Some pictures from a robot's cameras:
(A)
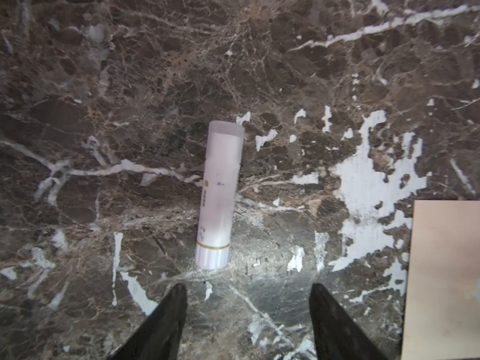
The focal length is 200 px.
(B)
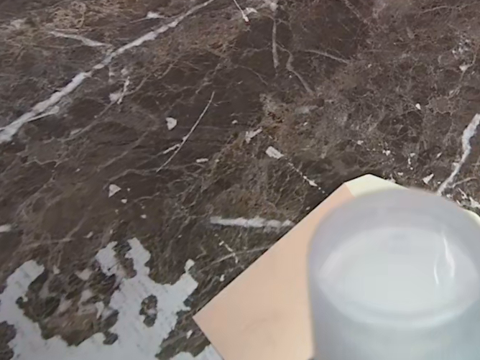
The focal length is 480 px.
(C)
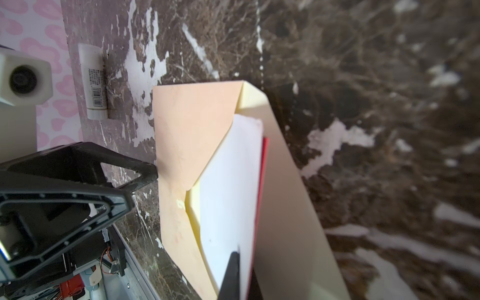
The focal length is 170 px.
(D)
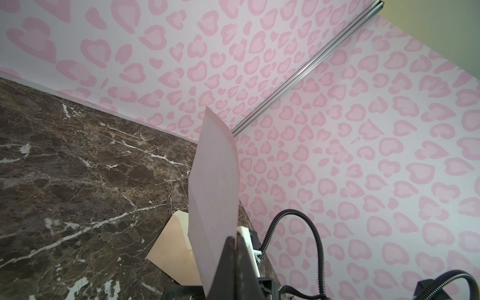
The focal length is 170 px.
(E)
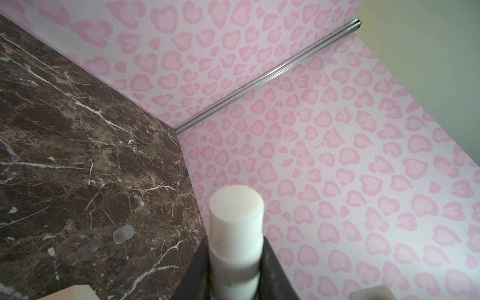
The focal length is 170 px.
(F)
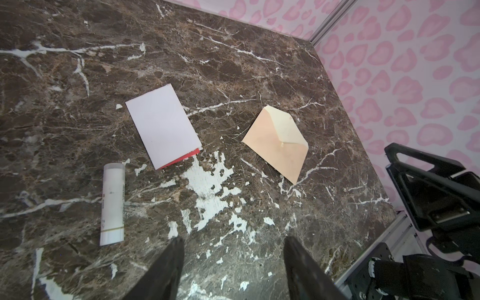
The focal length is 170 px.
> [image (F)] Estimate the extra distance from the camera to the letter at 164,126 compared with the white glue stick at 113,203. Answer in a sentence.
The letter at 164,126 is farther by 75 millimeters.
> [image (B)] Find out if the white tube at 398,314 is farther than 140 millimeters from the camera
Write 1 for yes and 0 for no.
0
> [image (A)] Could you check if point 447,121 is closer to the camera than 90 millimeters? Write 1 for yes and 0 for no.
0
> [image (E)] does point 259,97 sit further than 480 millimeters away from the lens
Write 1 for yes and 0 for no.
1
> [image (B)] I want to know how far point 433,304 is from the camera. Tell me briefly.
Approximately 59 millimeters.
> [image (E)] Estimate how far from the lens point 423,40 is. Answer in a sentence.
The depth is 597 millimeters.
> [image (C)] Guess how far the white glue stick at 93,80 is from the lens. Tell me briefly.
Around 242 millimeters.
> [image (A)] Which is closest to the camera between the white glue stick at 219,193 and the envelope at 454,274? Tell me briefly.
Should be the white glue stick.
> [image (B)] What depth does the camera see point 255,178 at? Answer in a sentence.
Its depth is about 328 millimeters.
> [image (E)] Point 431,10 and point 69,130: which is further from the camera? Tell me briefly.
Point 431,10.
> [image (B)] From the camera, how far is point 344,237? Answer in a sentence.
The camera is 67 millimeters from point 344,237.
